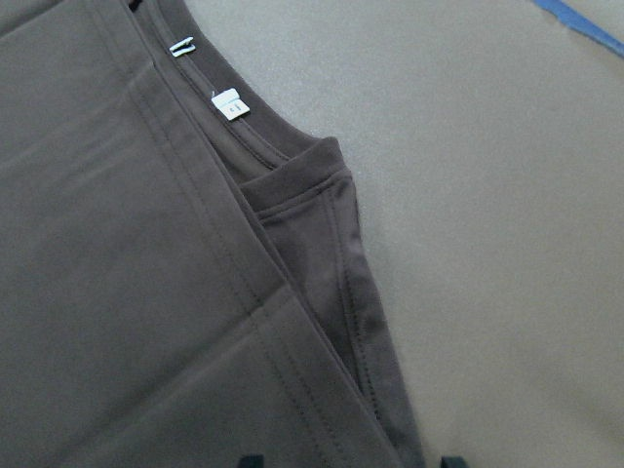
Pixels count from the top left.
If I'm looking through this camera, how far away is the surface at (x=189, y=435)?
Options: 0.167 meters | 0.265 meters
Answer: 0.167 meters
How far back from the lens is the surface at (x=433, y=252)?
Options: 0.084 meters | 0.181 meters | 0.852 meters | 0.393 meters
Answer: 0.181 meters
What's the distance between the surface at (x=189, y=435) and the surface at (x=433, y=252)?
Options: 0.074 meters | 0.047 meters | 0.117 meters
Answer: 0.117 meters
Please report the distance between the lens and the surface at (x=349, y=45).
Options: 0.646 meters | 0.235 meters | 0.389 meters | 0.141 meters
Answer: 0.235 meters
